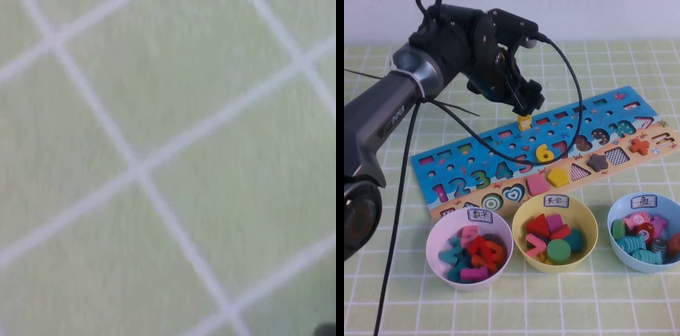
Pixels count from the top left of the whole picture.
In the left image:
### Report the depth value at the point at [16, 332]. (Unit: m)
About 0.228 metres

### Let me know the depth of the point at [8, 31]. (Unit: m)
About 0.251 metres

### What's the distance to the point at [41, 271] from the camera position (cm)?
About 23.1 centimetres

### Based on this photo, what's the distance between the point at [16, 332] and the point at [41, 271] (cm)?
About 1.6 centimetres

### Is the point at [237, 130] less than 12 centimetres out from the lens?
Nope

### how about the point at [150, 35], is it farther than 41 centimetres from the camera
Nope

